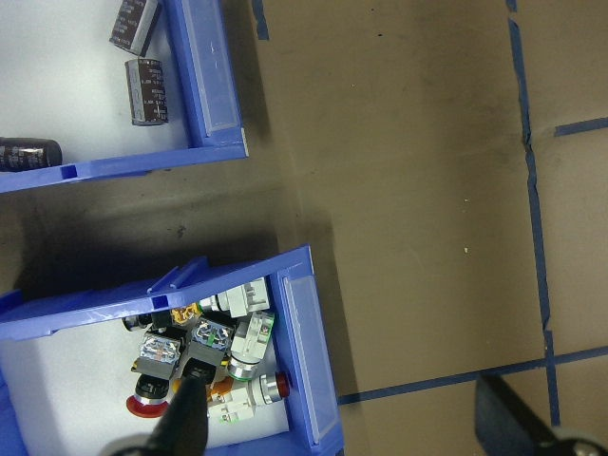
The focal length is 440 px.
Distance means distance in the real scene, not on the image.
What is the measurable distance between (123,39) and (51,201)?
0.171m

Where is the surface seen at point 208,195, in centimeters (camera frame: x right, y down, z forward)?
(-9.7, -3.1, 43.0)

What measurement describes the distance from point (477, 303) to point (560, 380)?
129 millimetres

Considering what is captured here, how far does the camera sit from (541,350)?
1.519 ft

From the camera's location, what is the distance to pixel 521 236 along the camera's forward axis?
0.445 meters

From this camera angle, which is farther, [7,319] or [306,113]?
[306,113]

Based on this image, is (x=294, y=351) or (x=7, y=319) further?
(x=294, y=351)

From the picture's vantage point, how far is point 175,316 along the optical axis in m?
0.389

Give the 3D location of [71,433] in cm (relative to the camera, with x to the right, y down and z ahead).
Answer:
(-23.3, 20.4, 43.1)

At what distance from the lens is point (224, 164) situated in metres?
0.426

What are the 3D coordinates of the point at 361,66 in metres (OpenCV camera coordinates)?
(0.051, -0.153, 0.417)

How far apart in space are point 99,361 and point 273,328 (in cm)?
17.2

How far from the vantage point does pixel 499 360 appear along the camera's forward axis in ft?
1.520

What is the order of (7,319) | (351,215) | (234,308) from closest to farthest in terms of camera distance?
(7,319), (234,308), (351,215)

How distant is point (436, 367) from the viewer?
46.2 cm

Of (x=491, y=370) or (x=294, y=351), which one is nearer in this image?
(x=294, y=351)

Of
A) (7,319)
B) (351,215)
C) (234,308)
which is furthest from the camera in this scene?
(351,215)

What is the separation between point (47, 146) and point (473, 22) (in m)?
0.399

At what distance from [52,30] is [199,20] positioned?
0.154 m

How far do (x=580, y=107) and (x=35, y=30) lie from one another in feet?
1.700

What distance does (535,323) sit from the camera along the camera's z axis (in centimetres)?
45.9

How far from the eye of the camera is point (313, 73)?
417 mm

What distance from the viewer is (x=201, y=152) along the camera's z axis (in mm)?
338
